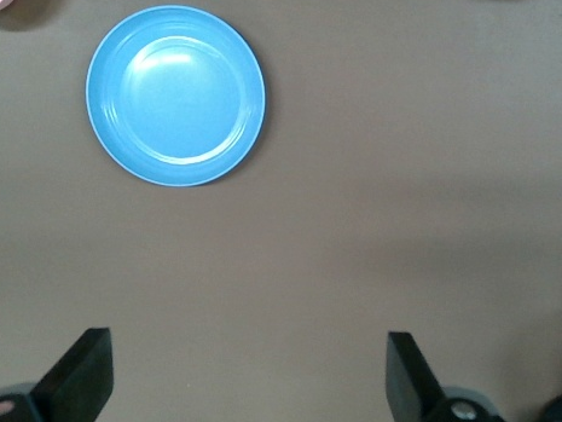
How far must I push the gripper forward so the fingertips line up with the blue plate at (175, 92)? A rough figure will do. 39 centimetres in the pointing direction.
Based on the hand-eye camera, up or down to aim at the blue plate? Go up to aim at the blue plate.
What lateral offset separates the blue plate from the gripper's fingertips? A rough figure will do. I'd say 11 centimetres to the left.
